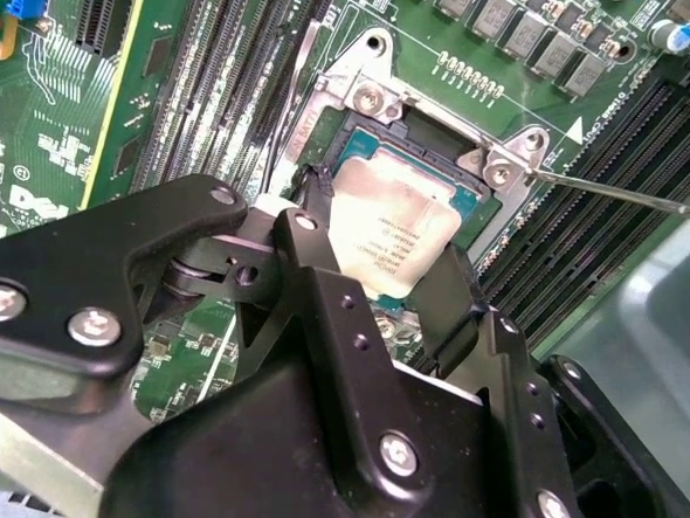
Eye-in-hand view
what is distance of the socket at (x=427, y=160) to the camera
A) 26 centimetres
B) 14 centimetres
Answer: B
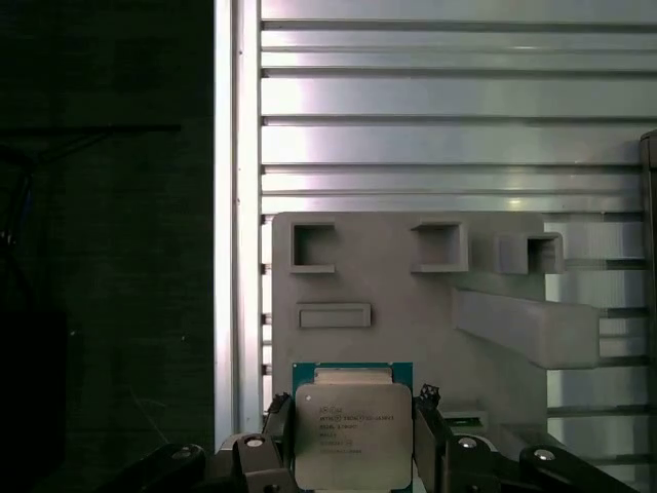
what is distance of the upright post at (x=524, y=325) to the camera
A) 20 centimetres
B) 38 centimetres
Answer: A
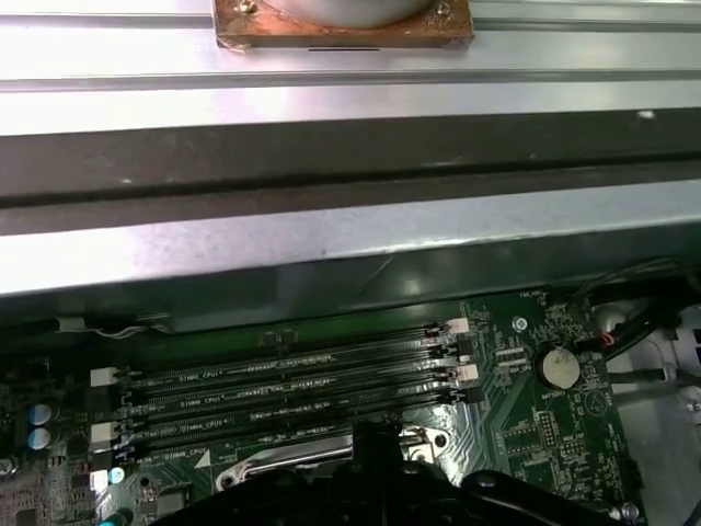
what is distance of the coin battery at (x=559, y=366) to the camera
A) 30 centimetres
B) 21 centimetres
C) 15 centimetres
Answer: B
